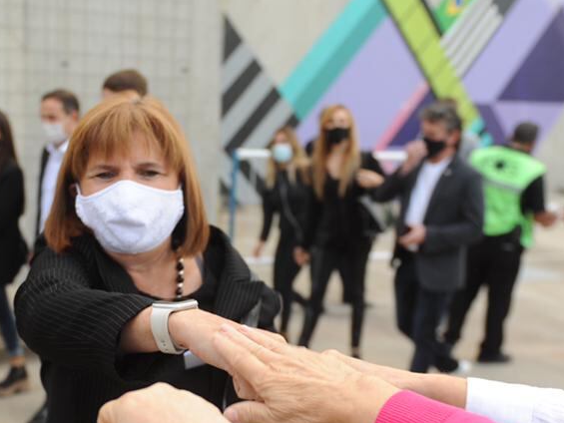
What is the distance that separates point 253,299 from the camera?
1773 mm

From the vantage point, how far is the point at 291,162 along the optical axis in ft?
19.7

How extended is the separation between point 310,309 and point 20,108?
2.35 metres

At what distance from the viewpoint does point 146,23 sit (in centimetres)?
576

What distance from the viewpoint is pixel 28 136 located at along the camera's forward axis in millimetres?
5481

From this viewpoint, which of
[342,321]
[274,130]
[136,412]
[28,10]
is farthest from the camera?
[274,130]

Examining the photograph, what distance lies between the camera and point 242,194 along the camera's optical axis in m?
9.63

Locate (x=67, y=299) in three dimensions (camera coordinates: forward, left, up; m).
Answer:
(1.53, 0.41, -0.17)

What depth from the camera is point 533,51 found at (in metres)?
12.9

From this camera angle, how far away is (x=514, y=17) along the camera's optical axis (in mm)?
12429

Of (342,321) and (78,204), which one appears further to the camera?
(342,321)

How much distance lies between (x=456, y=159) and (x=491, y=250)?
3.05ft

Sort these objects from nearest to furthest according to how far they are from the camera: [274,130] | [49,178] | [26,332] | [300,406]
[300,406]
[26,332]
[49,178]
[274,130]

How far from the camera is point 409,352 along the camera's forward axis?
19.1 ft

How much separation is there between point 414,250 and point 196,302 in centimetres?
339

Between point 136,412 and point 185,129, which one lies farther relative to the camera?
point 185,129

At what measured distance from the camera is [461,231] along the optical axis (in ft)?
15.3

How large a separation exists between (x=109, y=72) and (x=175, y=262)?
4041mm

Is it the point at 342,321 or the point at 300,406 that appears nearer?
the point at 300,406

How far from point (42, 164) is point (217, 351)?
3422 mm

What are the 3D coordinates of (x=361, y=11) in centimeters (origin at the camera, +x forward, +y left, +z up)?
(1041, -95, 244)

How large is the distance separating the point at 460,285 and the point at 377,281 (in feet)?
10.5

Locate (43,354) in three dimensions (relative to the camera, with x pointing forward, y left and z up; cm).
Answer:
(158, 47, -28)
